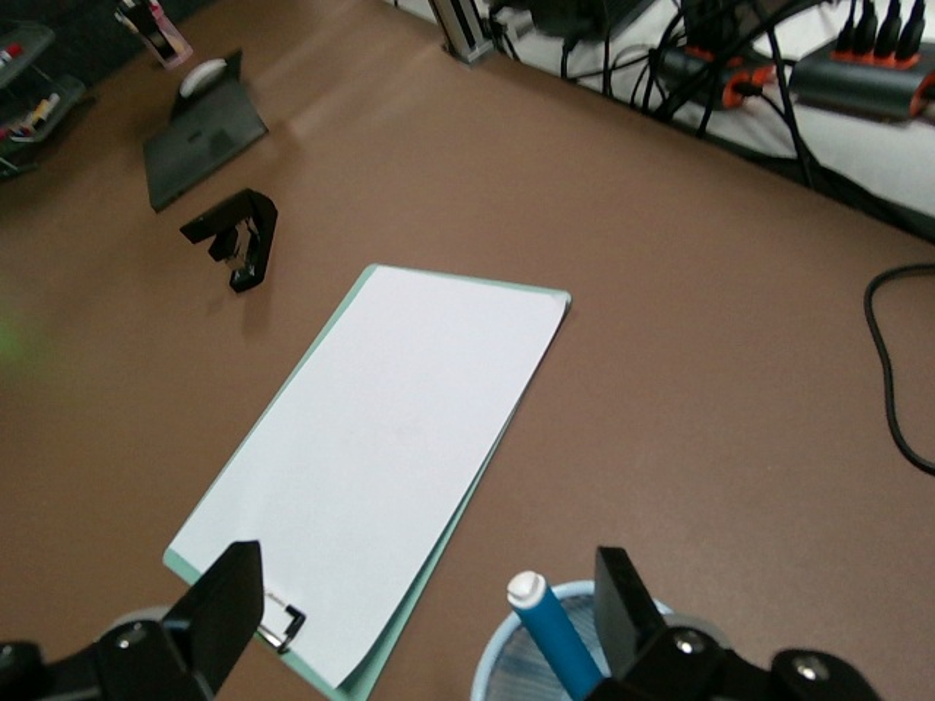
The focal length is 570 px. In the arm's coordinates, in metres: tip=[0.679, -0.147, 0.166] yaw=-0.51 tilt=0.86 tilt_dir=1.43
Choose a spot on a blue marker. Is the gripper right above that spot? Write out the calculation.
Blue marker: at (563, 646)
Spot straight below the gripper: (512, 612)
Error right in the picture ≈ 0.020 m
Error up in the picture ≈ -0.015 m
Picture right, in the arm's axes = (cos(yaw), sin(yaw)) = (cos(-0.51), sin(-0.51)) = (0.873, -0.488)
Picture up, in the arm's axes = (-sin(yaw), cos(yaw)) = (0.488, 0.873)
Move = error right × picture right + error up × picture up = 0.020 × (0.873, -0.488) + (-0.015) × (0.488, 0.873) = (0.010, -0.023) m
New position = tip + move = (0.679, -0.147) + (0.010, -0.023) = (0.689, -0.170) m
Length of the move = √(0.010² + (-0.023)²) = 0.025 m
Lined up (within 0.02 m)? 0.025 ≥ 0.02, so no
